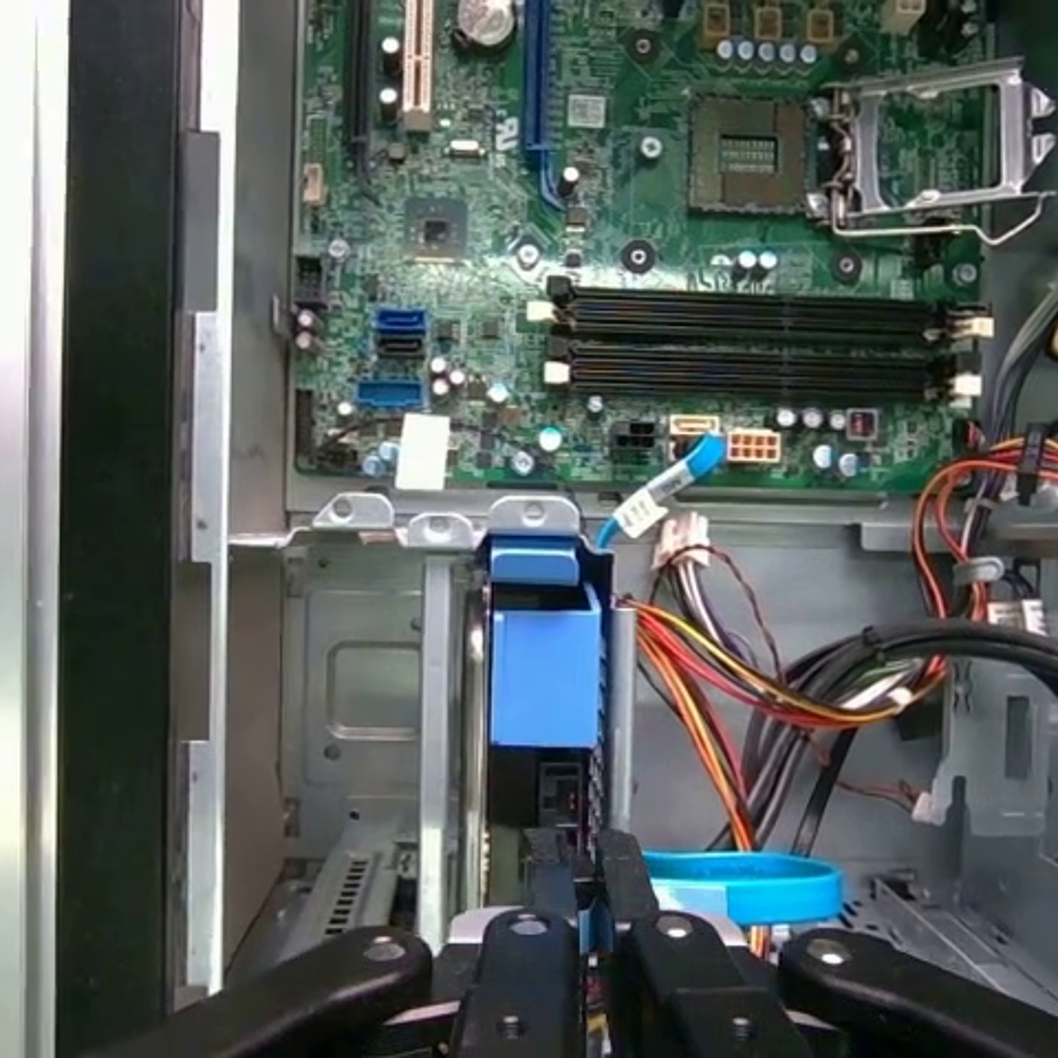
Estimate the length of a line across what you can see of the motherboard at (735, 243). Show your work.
Physical size ≈ 24.7 cm
Edge pixels: (291, 236), (981, 247)
Size in the image = √((981 - 291)² + (247 - 236)²) = 690 px
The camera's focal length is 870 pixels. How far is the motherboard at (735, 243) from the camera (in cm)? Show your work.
Distance from the camera = focal length · physical size / size in the image = 870 · 24.7 / 690 = 31.1 cm
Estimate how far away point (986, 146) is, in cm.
30.5
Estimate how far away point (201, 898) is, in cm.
15.6
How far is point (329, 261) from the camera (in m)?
0.299
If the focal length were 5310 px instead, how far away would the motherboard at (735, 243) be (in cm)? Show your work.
Distance from the camera = focal length · physical size / size in the image = 5310 · 24.7 / 690 = 190.1 cm
